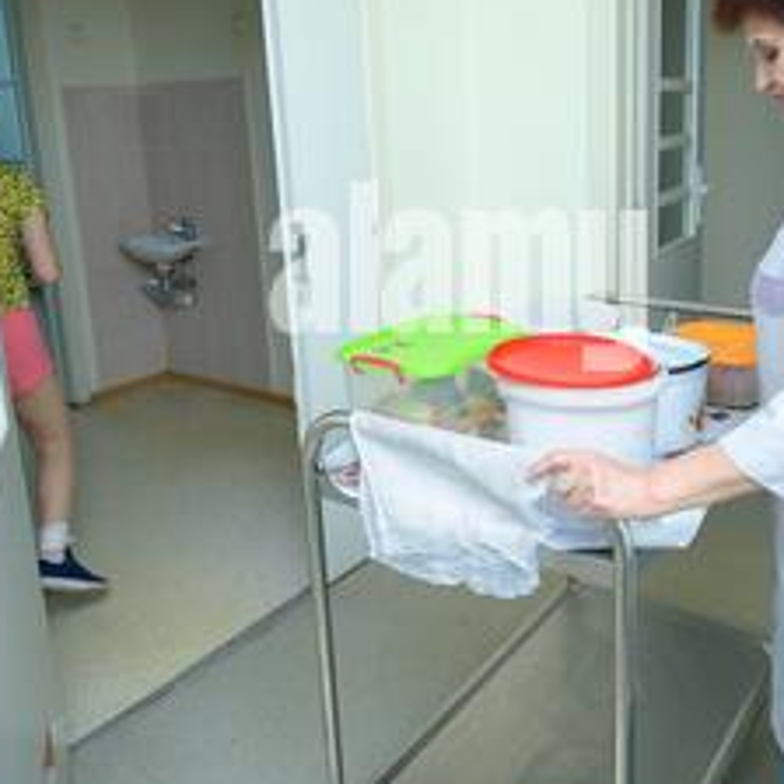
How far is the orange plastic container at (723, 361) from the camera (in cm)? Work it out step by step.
Edge pixels: (718, 317), (718, 407)
Real size ~ 14.2 cm
Size in the image = 407 - 317 = 90 px
Focal length ~ 860 px
Distance = focal length * real size / size in the image = 860 * 14.2 / 90 = 135.7 cm
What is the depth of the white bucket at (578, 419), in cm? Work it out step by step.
Edge pixels: (505, 423), (656, 419)
Real size ~ 17.2 cm
Size in the image = sqrt((656 - 505)**2 + (423 - 419)**2) = 151 px
Distance = focal length * real size / size in the image = 860 * 17.2 / 151 = 98.0 cm
